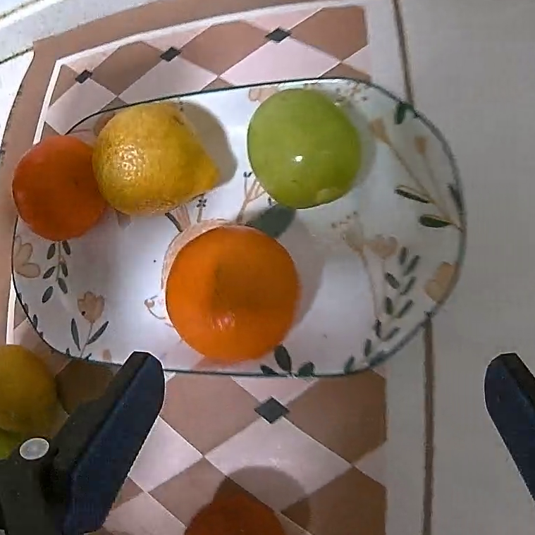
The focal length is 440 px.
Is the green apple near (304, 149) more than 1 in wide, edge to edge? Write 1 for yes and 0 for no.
1

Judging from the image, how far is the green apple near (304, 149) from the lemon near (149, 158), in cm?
~7.8 cm

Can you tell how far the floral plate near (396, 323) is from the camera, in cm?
~20.4 cm

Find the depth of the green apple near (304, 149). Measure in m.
~0.196 m

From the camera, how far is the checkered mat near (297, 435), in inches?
~8.6 in

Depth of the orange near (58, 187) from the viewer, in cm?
~21.0 cm

